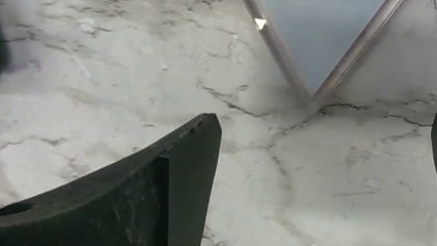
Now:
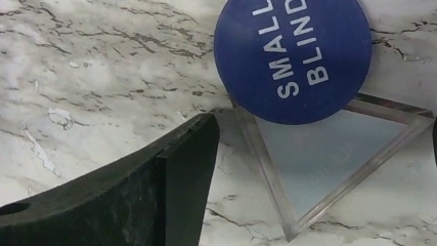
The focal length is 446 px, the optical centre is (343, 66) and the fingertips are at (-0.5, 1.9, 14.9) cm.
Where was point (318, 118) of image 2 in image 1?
out of view
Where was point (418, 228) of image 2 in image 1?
[426, 102]
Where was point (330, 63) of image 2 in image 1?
out of view
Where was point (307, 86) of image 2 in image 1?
out of view
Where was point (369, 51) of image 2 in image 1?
out of view
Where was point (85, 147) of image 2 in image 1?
[113, 52]
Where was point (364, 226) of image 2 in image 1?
[373, 104]
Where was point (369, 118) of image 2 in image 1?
out of view
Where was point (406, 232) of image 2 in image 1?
[416, 107]
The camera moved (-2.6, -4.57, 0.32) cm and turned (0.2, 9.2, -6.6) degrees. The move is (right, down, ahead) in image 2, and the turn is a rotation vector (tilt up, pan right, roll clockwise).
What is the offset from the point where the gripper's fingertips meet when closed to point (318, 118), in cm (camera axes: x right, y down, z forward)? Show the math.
In image 1: out of view, so can't triangulate
Estimated depth ≈ 14.4 cm
Right of the camera = (x - centre x) * depth / focal length = (318 - 343) * 14.4 / 446 = -0.8 cm
Down from the camera = (y - centre y) * depth / focal length = (118 - 66) * 14.4 / 446 = 1.7 cm
From the fingertips = (right, down, depth) - fingertips = (-0.8, 1.7, 14.4) - (-0.5, 1.9, 14.9) = (-0.3, -0.2, -0.5) cm
Between the fingers? yes
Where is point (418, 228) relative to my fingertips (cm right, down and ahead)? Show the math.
In image 1: (426, 102)
Lens distortion: small
With the camera's turn undone = (426, 102) rotated by (-0.2, -9.2, 6.6) degrees = (349, 108)
Shift in y = 108 - 228 = -120 px
Pixels from centre = 108 - 66 = 42 px
Depth = (focal length * move down - pixels from centre * move ahead) / shift = (446 * (-4.57) - 42 * 0.32) / (-120) = (-2038.22 - 13.44) / (-120) = -2051.66 / (-120) = 17.1 cm
Right of the camera = (x - centre x) * depth / focal length = (418 - 343) * 17.1 / 446 = 2.9 cm
Down from the camera = (y - centre y) * depth / focal length = (228 - 66) * 17.1 / 446 = 6.2 cm
From the fingertips = (right, down, depth) - fingertips = (2.9, 6.2, 17.1) - (-0.5, 1.9, 14.9) = (3.4, 4.3, 2.2) cm
Between the fingers? no
